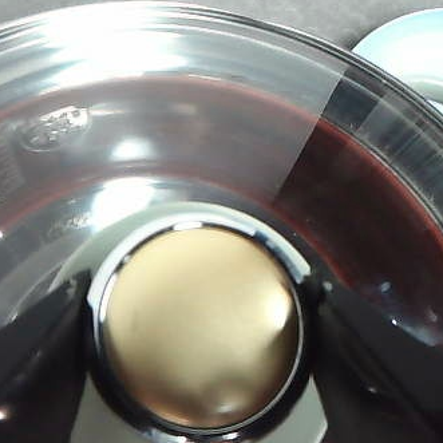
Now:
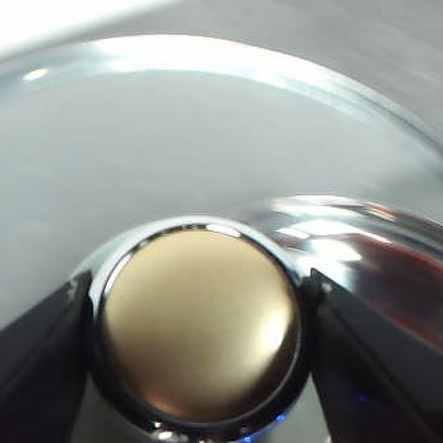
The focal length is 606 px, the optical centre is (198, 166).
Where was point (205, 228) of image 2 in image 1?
moved
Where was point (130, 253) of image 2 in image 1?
moved
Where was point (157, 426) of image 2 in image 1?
moved
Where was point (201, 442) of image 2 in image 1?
moved
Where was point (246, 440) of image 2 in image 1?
moved
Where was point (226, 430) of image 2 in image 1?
moved
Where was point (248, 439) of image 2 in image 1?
moved
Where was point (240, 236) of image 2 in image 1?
moved
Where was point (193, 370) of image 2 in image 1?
moved
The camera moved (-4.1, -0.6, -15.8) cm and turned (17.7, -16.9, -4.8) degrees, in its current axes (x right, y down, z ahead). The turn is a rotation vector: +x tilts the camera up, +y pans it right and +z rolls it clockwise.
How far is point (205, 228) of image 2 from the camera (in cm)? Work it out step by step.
Match in image 1: it moved, so can't triangulate
Estimated depth ≈ 12.3 cm
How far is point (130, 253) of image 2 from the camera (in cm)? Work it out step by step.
Match in image 1: it moved, so can't triangulate
Estimated depth ≈ 11.9 cm
